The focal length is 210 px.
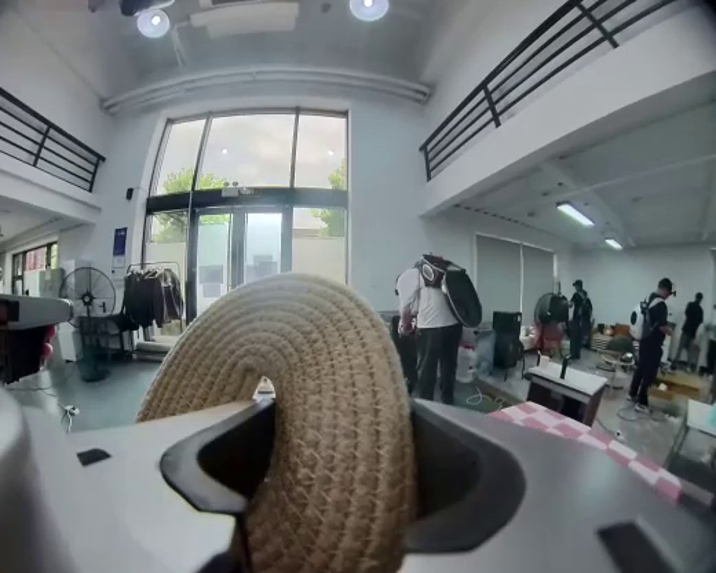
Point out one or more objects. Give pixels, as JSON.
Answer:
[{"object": "lid", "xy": [302, 407]}]

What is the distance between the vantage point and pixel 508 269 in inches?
161.04

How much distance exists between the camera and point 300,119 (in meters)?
3.21

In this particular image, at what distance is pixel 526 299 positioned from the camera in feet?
14.05

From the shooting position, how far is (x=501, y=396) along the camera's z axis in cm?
216.6

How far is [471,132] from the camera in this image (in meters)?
2.29

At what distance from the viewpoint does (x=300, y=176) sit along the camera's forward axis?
320.4cm

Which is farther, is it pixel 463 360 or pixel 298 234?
pixel 298 234

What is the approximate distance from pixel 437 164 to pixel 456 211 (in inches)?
36.44

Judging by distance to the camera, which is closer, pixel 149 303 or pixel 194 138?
pixel 149 303

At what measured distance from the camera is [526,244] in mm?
4217

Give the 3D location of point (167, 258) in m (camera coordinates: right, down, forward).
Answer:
(-3.149, -0.526, 2.630)

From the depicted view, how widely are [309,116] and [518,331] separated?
5581mm

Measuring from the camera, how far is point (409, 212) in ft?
10.83

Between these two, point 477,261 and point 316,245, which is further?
point 477,261

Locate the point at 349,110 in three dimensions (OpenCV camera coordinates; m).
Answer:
(-0.096, -3.185, 3.155)

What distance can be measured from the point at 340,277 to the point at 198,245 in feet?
7.89

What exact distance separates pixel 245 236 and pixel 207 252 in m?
0.70
